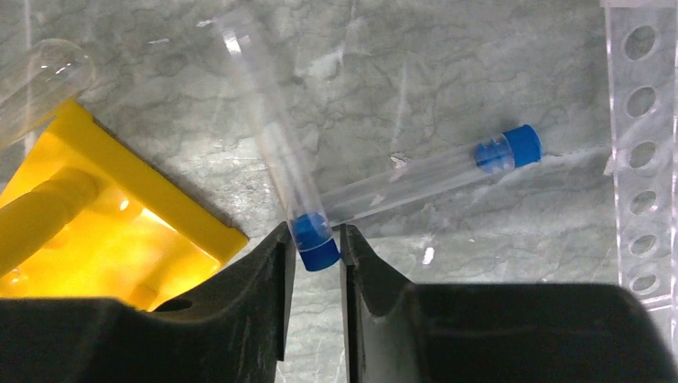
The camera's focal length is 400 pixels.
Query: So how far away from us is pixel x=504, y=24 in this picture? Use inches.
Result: 4.8in.
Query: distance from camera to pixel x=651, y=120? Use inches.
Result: 5.3in.
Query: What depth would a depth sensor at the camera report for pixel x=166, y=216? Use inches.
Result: 5.4in.
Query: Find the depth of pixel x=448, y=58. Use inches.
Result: 5.0in.
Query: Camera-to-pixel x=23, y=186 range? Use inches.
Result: 5.1in.
